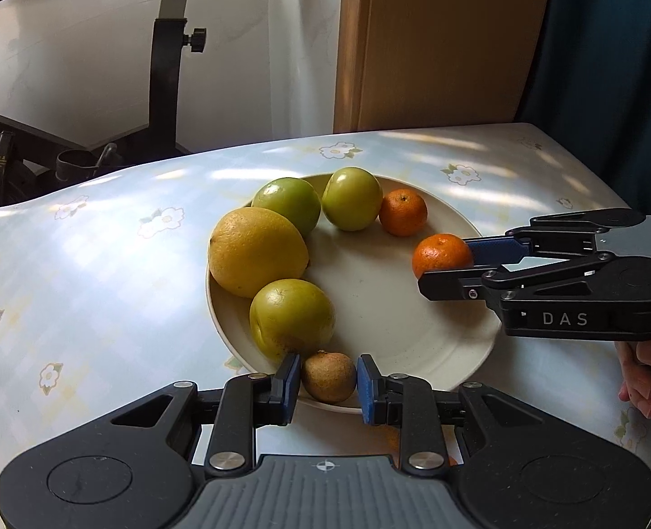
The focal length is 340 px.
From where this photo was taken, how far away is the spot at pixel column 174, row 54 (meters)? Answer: In this image, the depth of the spot at pixel column 174, row 54 is roughly 0.511 m.
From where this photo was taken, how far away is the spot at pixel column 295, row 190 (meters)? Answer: In this image, the depth of the spot at pixel column 295, row 190 is roughly 0.232 m.
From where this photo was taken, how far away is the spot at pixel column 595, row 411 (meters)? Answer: In this image, the depth of the spot at pixel column 595, row 411 is roughly 0.168 m.
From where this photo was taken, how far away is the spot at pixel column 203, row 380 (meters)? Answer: In this image, the depth of the spot at pixel column 203, row 380 is roughly 0.184 m.
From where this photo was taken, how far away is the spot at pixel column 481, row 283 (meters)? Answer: In this image, the depth of the spot at pixel column 481, row 283 is roughly 0.161 m.
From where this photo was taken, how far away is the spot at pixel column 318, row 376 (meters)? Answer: In this image, the depth of the spot at pixel column 318, row 376 is roughly 0.145 m.
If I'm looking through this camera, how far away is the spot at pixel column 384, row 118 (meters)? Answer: The depth at the spot at pixel column 384, row 118 is 0.429 m.
